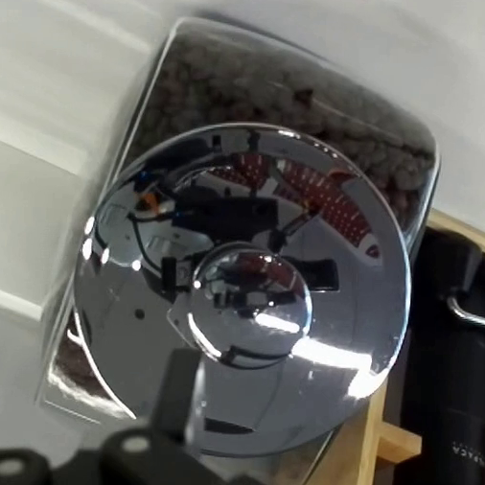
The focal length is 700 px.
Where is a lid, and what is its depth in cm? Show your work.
Location: (241, 256)
Edges: (96, 209), (391, 364)
Size in the image = √((391 - 96)² + (364 - 209)²) = 333 px
Physical size ≈ 12.4 cm
Depth = focal length · physical size / size in the image = 700 · 12.4 / 333 = 26.1 cm
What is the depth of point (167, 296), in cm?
25.7
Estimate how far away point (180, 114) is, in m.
0.280
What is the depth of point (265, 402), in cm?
26.5
